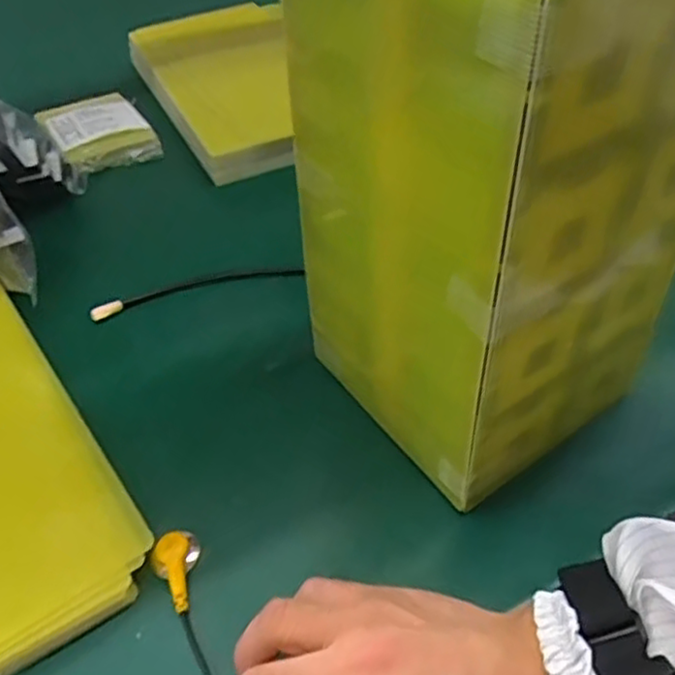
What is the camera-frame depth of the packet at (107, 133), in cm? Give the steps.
Edge pixels: (35, 114), (163, 153)
Real size parallel to the image plane ≈ 12.3 cm
Apparent size = √((163 - 35)² + (153 - 114)²) = 134 px
Focal length ≈ 680 px
Depth = focal length × real size / apparent size = 680 × 12.3 / 134 = 62.4 cm
